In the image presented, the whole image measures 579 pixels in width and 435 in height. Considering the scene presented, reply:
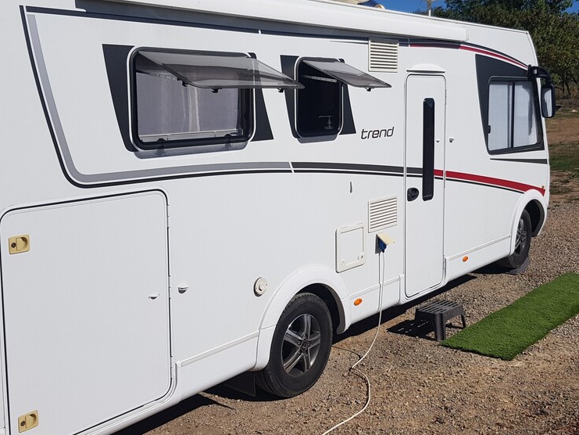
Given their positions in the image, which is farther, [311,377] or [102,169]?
[311,377]

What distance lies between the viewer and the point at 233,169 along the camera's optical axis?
4.49m

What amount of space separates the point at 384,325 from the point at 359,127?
7.08 feet

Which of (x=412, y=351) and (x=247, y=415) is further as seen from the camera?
(x=412, y=351)

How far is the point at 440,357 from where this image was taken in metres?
5.95

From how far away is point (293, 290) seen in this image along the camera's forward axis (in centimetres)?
494

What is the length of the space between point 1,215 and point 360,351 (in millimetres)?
3537

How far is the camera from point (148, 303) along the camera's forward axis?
13.2 ft

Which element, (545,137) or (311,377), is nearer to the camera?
(311,377)

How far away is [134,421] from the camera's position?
4.04 meters

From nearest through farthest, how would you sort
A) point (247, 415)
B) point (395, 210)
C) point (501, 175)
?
point (247, 415) < point (395, 210) < point (501, 175)

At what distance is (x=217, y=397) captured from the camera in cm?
532

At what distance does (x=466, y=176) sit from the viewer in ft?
22.6

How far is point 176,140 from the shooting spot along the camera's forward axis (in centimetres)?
418

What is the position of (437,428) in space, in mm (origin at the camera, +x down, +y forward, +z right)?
(1370, 4757, 966)

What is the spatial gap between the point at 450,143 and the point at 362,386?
2.45 m

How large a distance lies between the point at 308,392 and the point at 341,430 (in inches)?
24.0

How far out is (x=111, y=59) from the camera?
3.83 meters

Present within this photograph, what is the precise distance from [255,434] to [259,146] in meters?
1.84

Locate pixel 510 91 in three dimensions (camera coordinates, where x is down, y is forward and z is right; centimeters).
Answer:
(-138, 774, 242)

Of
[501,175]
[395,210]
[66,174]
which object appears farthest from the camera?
[501,175]

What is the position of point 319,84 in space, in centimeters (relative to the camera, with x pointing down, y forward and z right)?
(-96, 518, 22)

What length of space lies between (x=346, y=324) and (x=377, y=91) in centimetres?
184
